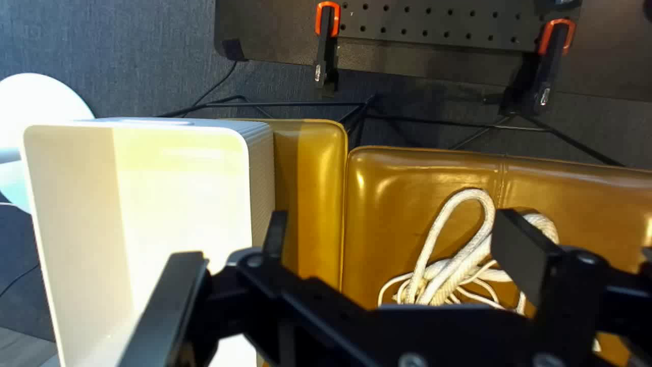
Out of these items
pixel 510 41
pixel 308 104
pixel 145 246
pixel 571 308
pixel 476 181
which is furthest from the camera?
pixel 308 104

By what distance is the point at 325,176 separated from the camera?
1.853 feet

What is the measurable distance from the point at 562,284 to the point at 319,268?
52.8cm

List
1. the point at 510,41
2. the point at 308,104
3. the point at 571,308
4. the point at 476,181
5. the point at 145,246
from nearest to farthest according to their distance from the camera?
the point at 571,308, the point at 510,41, the point at 476,181, the point at 145,246, the point at 308,104

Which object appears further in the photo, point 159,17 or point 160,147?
point 159,17

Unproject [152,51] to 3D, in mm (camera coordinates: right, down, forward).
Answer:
(-642, -489, 1384)

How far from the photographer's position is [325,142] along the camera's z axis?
555mm

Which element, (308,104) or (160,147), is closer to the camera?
(160,147)

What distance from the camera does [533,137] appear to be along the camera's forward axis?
1.20 meters

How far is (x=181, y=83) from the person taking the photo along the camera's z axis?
1389 mm

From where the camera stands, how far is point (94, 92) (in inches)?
57.64

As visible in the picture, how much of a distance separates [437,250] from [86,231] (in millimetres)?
537

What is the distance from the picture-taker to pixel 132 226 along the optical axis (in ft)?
2.12

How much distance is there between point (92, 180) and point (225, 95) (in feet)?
2.80

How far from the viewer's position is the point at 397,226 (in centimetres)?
57.2

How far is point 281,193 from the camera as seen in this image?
58.9 centimetres

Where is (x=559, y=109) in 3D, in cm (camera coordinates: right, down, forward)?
(74.2, -23.8, 119.2)

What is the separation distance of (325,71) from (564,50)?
28.1 centimetres

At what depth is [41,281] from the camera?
1.66 meters

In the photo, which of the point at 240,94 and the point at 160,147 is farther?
the point at 240,94

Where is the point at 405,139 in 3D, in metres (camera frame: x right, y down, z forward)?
(0.269, -0.152, 1.273)

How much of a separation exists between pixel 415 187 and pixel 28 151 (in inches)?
20.16

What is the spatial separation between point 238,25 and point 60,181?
32.7cm
